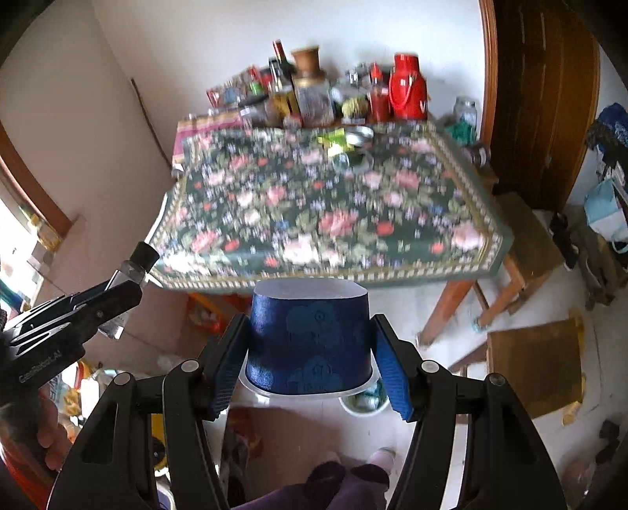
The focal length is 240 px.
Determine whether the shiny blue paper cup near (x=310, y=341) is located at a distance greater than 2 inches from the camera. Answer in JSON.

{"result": true}

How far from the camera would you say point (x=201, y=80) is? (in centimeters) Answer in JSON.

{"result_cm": 73.0}

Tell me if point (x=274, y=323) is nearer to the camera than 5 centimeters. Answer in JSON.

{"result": false}

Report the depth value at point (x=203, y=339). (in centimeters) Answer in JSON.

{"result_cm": 106.1}

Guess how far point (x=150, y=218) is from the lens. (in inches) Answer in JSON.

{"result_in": 37.5}

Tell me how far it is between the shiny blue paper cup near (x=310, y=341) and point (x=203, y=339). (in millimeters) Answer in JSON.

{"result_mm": 1148}

